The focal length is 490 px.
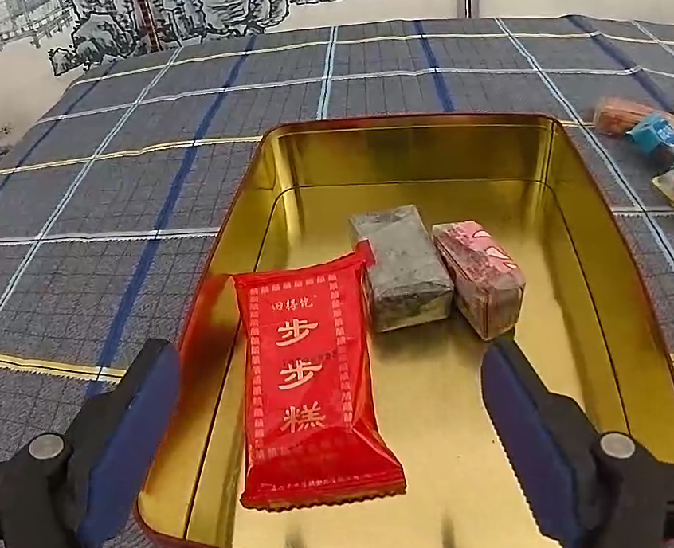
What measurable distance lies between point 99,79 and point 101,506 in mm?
638

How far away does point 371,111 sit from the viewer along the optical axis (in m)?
0.388

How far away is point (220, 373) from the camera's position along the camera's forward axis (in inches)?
8.55

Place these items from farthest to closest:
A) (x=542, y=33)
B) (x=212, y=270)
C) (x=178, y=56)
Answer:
(x=178, y=56) > (x=542, y=33) > (x=212, y=270)

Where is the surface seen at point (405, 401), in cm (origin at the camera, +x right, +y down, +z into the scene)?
(2.9, 5.5, 20.6)

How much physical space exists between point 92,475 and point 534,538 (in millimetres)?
157

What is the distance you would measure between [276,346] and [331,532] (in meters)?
0.081

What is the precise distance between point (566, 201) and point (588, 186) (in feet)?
0.121

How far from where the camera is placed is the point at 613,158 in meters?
0.306

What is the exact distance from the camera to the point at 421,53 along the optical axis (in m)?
0.472

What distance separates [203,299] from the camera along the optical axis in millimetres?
196

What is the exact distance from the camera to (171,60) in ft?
1.855

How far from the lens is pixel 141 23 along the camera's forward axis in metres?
0.655

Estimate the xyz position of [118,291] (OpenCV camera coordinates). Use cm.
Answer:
(-13.0, 1.3, 27.2)

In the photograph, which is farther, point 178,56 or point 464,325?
point 178,56

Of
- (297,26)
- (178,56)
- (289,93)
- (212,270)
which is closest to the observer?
(212,270)

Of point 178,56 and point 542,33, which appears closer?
point 542,33

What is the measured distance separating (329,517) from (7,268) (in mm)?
284

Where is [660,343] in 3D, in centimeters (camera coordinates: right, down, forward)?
(11.5, 2.8, 14.7)

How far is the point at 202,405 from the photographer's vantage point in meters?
0.197

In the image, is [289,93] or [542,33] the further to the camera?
[542,33]

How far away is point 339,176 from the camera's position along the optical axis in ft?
1.016

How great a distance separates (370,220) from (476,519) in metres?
0.152
